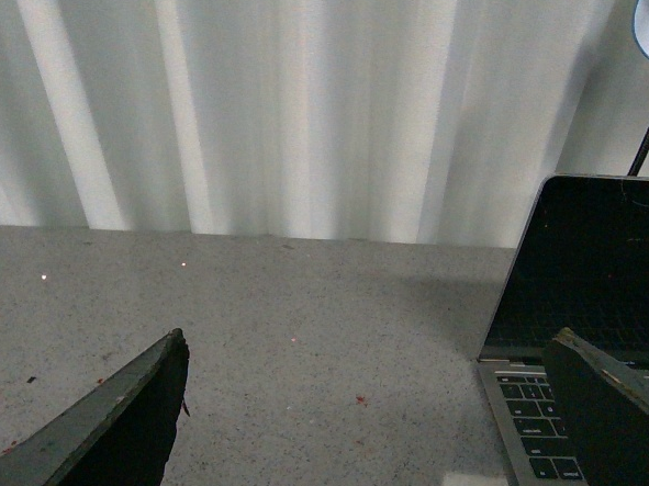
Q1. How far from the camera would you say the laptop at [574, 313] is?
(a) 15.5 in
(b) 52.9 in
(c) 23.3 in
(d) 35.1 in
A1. a

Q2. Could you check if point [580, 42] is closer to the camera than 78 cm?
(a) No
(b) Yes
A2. b

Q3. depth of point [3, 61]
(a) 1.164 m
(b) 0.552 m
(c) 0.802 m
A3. b

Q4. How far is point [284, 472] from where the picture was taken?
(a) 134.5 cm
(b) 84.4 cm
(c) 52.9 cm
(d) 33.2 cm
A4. d

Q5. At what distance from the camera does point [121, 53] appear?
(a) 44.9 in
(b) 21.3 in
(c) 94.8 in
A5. b

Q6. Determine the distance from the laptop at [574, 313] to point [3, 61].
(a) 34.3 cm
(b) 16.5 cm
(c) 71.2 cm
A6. c

